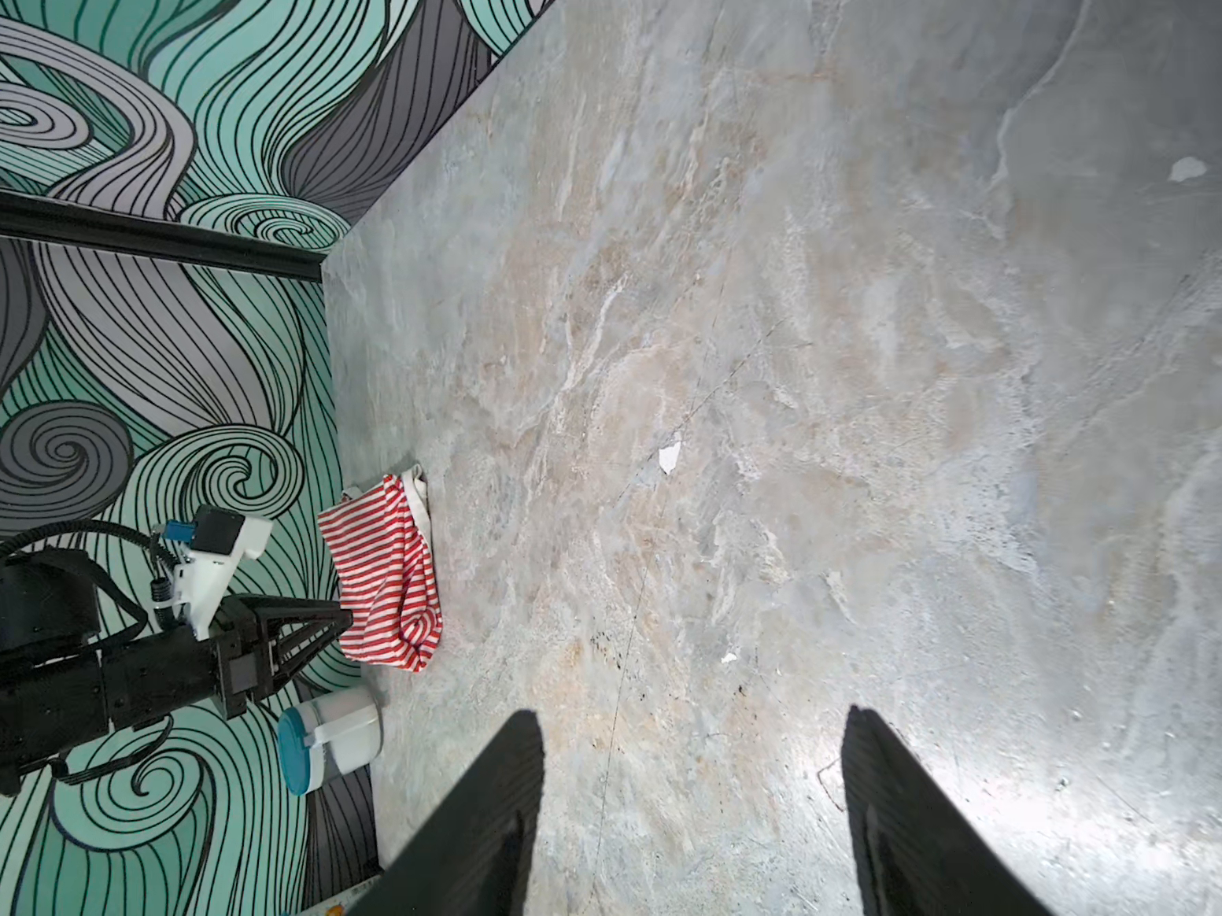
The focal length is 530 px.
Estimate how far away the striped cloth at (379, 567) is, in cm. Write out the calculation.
Physical span ≈ 16.8 cm
Opposite edges: (366, 493), (397, 665)
Apparent span = √((397 - 366)² + (665 - 493)²) = 175 px
Depth = focal length · physical span / apparent span = 530 · 16.8 / 175 = 50.9 cm
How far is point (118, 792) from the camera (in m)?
0.532
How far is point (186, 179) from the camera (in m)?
0.545
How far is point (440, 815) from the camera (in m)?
0.073
